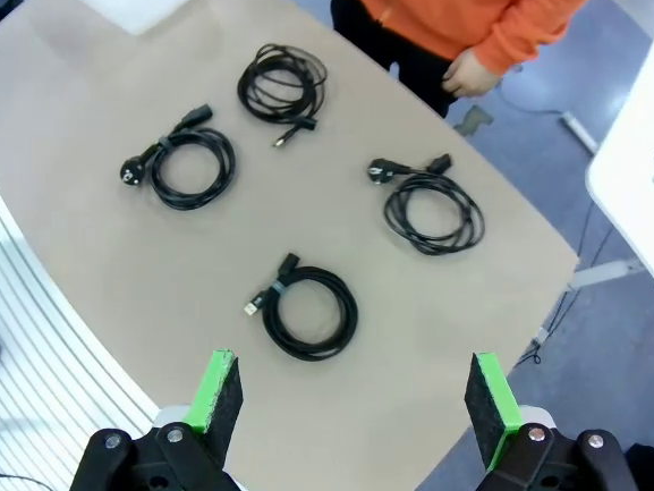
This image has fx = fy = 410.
- sensor-to-spot at pixel (376,214) distance (millimetres): 579
- depth to the spot at pixel (453,169) (millimetres): 610
- measured distance the coils near (306,310) to the spot at pixel (453,169) (millimetres): 311
- range delta the spot at pixel (545,177) minus the spot at pixel (618,132) (millimetres): 967
- the spot at pixel (186,282) ↔ the spot at pixel (289,144) distance (millimetres): 246
